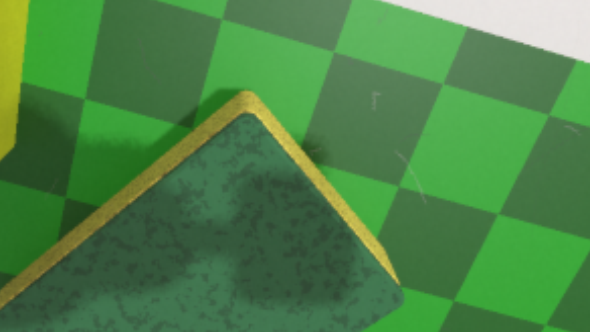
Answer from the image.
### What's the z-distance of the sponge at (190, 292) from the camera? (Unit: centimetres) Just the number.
18.5

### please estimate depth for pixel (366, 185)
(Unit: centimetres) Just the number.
21.1

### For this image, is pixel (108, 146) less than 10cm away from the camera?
no

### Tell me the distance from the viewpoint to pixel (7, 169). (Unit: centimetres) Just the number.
19.9

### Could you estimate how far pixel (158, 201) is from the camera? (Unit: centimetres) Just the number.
17.4

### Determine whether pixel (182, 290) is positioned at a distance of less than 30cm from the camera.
yes

